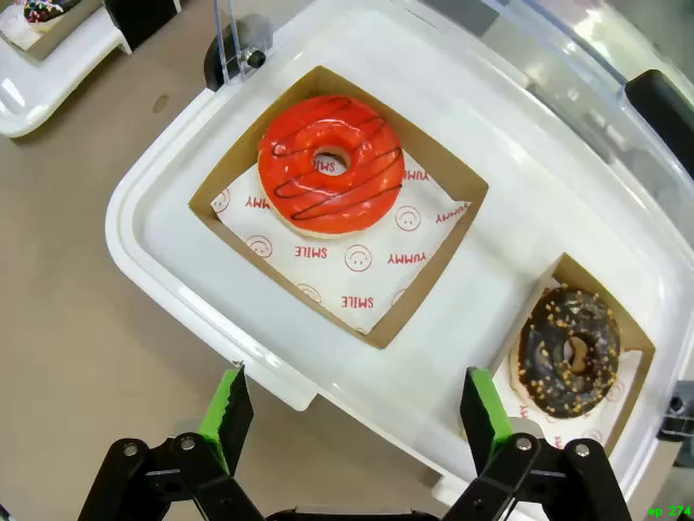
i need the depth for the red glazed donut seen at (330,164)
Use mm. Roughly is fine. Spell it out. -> Two hundred forty-nine millimetres.
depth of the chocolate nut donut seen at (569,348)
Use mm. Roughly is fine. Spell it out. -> Two hundred forty-seven millimetres.
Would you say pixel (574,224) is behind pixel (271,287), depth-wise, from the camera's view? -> Yes.
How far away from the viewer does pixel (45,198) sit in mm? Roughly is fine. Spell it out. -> Two hundred thirty-six millimetres.
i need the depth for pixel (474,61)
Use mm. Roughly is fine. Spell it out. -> Two hundred ninety-one millimetres.
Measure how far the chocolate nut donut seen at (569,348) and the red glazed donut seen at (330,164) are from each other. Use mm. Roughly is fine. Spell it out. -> Two hundred eleven millimetres.
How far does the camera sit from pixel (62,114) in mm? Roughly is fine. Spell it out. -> Two hundred forty-seven millimetres.
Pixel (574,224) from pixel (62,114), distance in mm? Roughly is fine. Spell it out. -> Four hundred thirty-seven millimetres.
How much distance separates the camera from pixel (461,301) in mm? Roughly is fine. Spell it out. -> Two hundred sixty-one millimetres.
